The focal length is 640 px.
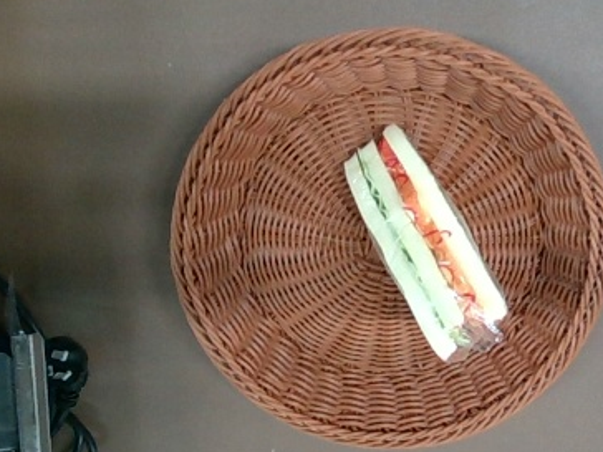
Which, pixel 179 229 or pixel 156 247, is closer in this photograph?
pixel 179 229

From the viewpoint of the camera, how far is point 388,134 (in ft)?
1.35

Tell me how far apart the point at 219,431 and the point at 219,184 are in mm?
225

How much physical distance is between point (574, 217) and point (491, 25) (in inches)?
5.46

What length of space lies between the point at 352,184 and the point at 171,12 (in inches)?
6.57

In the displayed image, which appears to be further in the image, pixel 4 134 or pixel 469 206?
pixel 4 134

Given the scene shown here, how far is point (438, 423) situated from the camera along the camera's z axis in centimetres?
45.9

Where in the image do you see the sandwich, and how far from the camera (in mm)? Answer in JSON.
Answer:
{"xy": [424, 242], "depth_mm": 374}

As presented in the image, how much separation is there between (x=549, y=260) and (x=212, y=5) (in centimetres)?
28.8

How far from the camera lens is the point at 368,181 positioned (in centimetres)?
41.4

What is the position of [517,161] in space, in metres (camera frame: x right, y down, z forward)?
(0.149, -0.045, 0.435)

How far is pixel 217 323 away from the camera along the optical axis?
1.507 feet

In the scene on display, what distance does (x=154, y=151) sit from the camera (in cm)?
48.0

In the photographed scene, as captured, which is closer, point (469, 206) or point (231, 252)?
point (469, 206)

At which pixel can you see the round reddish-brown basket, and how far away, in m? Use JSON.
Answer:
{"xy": [260, 295], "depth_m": 0.487}

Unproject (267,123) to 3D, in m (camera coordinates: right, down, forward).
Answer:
(-0.021, -0.066, 0.432)

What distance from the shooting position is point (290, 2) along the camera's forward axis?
0.44 m

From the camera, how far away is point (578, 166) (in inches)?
15.06

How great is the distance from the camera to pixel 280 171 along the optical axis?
45.5 cm
